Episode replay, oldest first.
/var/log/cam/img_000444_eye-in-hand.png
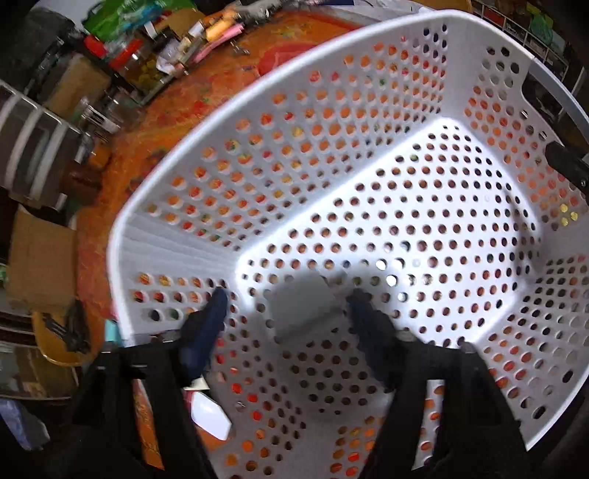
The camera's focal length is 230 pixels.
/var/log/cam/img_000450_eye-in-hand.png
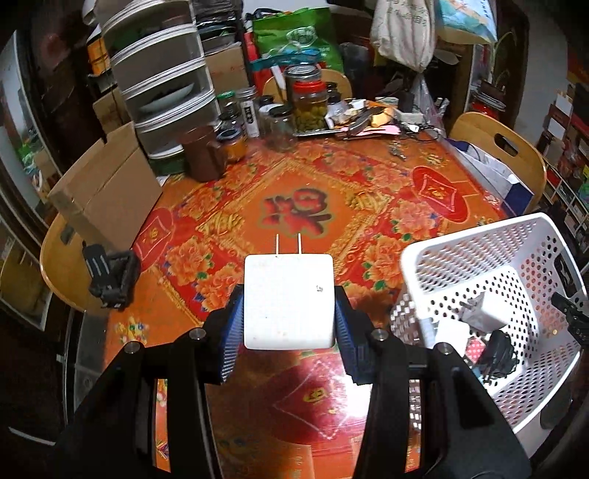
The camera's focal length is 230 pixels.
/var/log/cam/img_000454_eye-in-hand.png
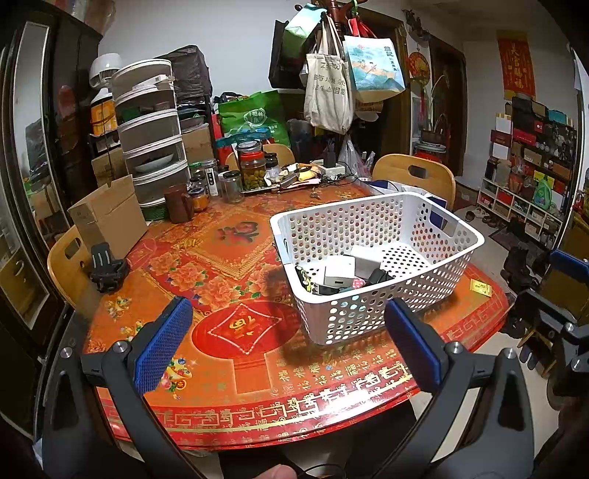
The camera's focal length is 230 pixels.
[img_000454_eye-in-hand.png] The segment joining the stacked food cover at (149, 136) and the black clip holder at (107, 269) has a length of 459 mm.
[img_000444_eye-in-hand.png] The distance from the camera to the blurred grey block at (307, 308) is 172 mm.
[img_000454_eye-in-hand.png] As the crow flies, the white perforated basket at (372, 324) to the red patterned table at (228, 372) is 210 mm.
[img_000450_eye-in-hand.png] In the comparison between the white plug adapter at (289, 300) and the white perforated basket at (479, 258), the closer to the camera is the white plug adapter.
